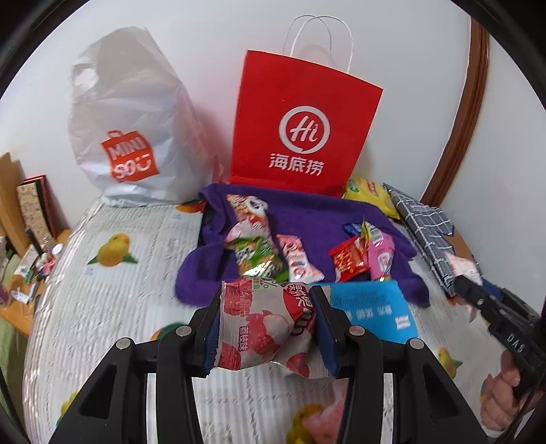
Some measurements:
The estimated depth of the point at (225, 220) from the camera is 317mm.
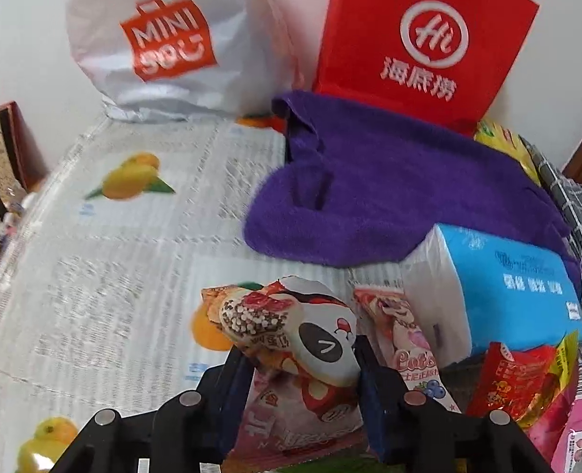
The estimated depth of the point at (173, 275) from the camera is 182mm.
